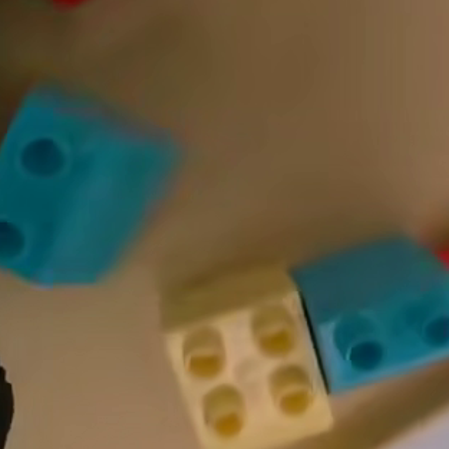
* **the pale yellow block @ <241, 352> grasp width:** 1.2 inches.
